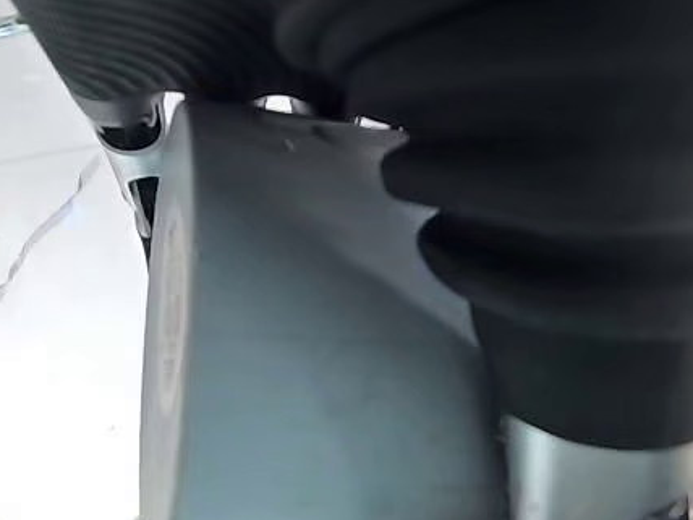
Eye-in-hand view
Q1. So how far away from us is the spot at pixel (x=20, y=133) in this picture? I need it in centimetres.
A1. The depth is 60.3 cm.

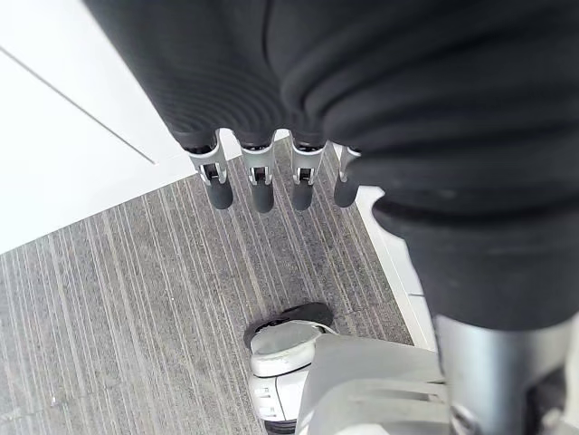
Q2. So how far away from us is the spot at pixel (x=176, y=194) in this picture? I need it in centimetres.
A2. The depth is 68.5 cm.

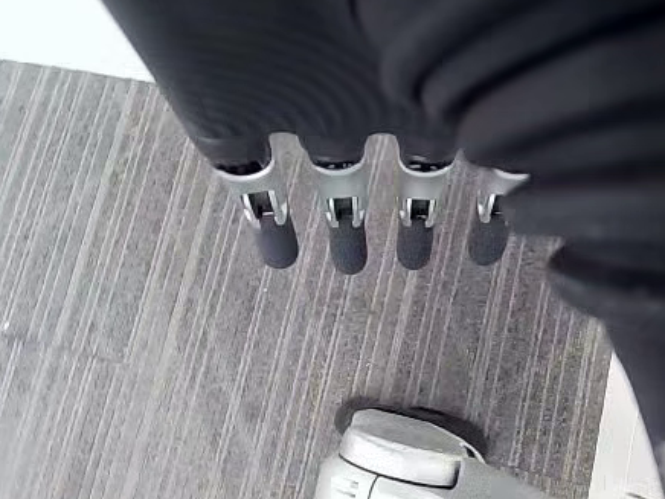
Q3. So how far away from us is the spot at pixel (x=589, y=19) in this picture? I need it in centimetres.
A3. The depth is 6.7 cm.

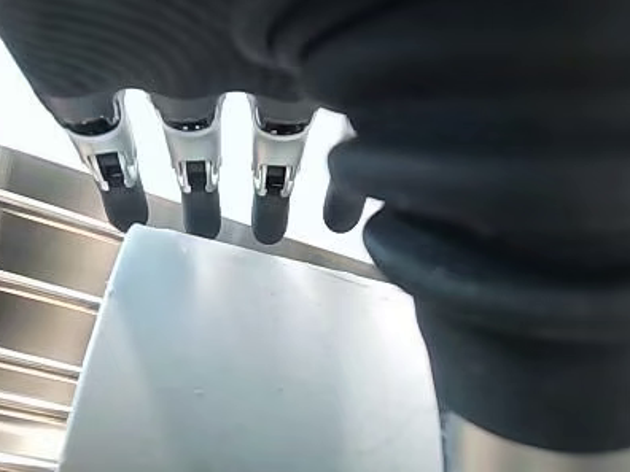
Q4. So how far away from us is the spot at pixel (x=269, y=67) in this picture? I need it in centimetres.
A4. The depth is 8.2 cm.

